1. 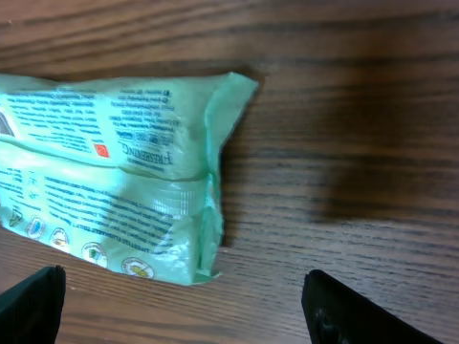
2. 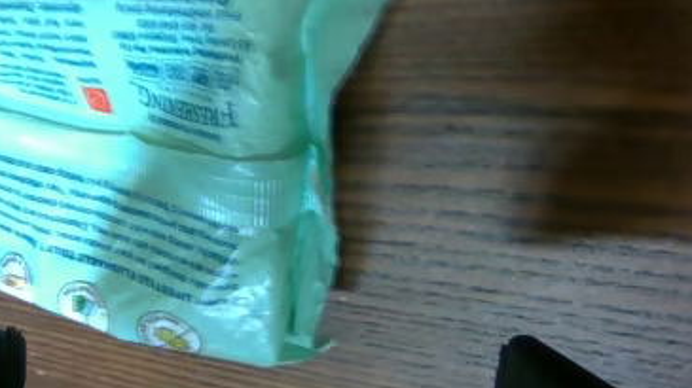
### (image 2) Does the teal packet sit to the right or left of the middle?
Left.

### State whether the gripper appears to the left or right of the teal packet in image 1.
Right.

